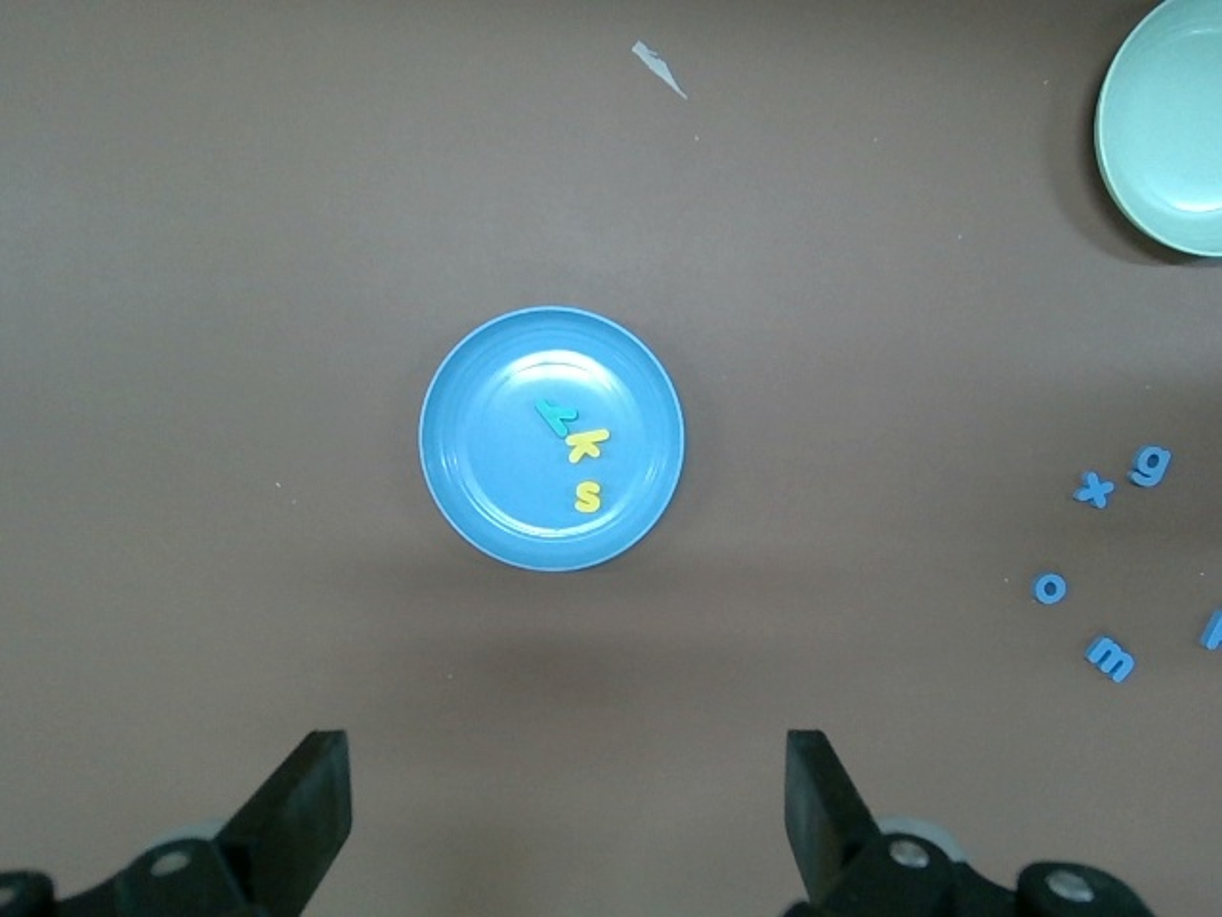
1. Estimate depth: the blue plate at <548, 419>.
22.3 inches.
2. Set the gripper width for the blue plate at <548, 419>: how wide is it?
7.7 inches.
